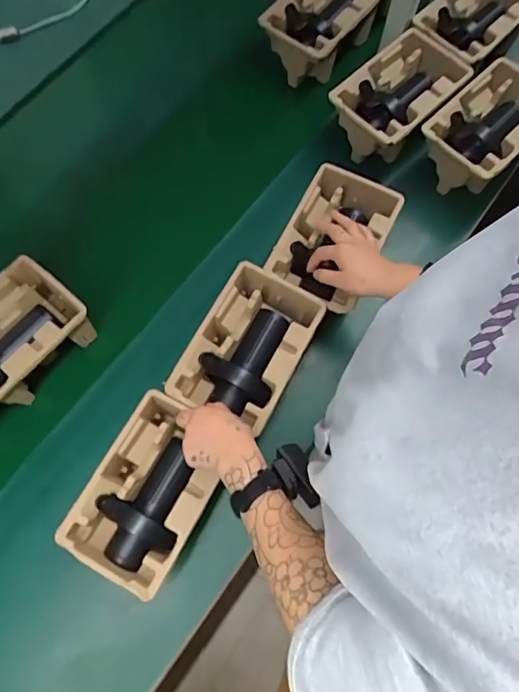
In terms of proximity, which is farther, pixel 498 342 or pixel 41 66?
pixel 41 66

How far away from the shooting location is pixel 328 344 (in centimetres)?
85.0

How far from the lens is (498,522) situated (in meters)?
0.213

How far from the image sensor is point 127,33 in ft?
3.365

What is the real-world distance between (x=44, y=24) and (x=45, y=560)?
1.010m

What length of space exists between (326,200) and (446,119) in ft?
0.769

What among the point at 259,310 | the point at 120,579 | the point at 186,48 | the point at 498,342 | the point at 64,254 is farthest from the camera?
the point at 186,48

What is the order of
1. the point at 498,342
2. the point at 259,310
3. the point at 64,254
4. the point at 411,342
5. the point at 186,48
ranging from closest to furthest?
the point at 498,342, the point at 411,342, the point at 259,310, the point at 64,254, the point at 186,48

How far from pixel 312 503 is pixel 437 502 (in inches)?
11.33

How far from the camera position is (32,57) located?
0.993m

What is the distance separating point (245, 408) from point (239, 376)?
4.6 centimetres

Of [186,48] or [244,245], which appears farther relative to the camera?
[186,48]

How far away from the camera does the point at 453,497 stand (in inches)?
9.34

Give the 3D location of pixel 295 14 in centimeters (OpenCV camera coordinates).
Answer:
(6.4, -58.9, 85.0)

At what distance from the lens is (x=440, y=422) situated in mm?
269

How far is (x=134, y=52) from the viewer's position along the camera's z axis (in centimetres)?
108.6

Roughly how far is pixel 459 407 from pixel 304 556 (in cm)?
24.2

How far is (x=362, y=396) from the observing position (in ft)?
1.245

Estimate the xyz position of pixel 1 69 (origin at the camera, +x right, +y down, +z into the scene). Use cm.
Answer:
(-52.6, -56.4, 97.6)

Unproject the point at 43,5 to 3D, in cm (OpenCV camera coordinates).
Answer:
(-41.4, -65.2, 91.8)

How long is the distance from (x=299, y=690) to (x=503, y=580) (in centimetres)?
23.6

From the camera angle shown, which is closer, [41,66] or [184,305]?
[184,305]

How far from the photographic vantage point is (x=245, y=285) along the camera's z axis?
71.5 centimetres
